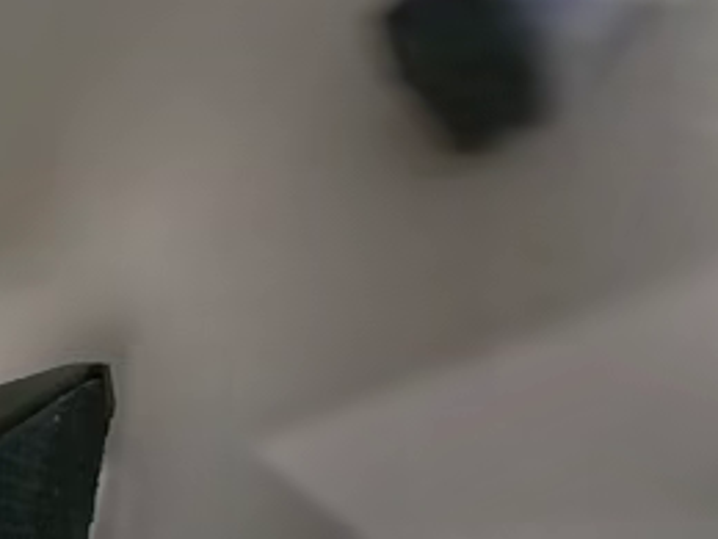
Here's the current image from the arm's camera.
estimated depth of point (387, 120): 12.4 centimetres
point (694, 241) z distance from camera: 11.5 centimetres
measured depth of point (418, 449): 10.6 centimetres
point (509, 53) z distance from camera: 11.4 centimetres
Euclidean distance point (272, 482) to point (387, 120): 4.3 centimetres
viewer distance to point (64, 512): 8.8 centimetres
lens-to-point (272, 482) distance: 10.6 centimetres
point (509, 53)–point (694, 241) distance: 2.8 centimetres
